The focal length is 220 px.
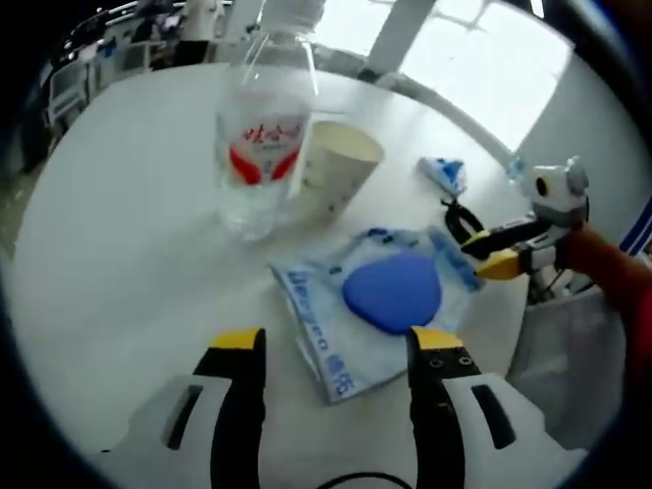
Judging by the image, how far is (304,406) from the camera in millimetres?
107

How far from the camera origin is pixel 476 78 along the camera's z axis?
148.7 cm

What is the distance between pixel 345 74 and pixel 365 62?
28.6cm

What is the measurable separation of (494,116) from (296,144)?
2.54m

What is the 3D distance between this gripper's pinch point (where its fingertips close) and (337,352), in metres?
0.03

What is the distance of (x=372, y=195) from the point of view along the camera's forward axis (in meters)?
0.27

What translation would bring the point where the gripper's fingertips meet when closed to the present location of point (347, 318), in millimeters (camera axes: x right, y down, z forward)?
(12, 7, 25)

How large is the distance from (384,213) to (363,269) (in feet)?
0.34

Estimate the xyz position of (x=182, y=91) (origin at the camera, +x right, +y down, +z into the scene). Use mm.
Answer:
(-357, -347, 320)

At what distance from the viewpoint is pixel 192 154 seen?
0.21 metres

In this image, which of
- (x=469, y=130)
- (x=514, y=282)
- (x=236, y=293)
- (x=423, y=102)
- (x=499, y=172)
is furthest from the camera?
(x=423, y=102)

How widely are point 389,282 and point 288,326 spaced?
0.301ft

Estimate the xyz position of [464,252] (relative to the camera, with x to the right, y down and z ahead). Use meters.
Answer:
(0.171, 0.017, 0.250)

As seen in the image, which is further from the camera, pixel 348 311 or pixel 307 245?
pixel 307 245

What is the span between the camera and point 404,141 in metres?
0.49

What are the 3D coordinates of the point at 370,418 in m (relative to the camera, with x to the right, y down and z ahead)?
(0.025, 0.127, 0.112)

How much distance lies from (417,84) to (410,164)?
102.01 inches

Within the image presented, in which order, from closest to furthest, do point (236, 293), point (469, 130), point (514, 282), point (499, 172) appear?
point (236, 293), point (514, 282), point (499, 172), point (469, 130)

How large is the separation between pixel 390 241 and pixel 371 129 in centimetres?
33.6

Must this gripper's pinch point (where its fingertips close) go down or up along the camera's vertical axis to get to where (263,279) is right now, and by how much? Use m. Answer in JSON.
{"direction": "up", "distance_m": 0.020}

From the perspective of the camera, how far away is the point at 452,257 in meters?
0.23

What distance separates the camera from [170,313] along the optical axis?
0.11 meters

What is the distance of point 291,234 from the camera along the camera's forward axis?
0.623 feet

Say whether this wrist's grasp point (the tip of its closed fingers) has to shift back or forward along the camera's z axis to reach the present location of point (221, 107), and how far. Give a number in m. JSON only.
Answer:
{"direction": "back", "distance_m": 0.044}

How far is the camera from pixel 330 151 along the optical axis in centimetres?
15.1

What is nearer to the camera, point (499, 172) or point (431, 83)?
point (499, 172)

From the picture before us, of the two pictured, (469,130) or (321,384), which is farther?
(469,130)
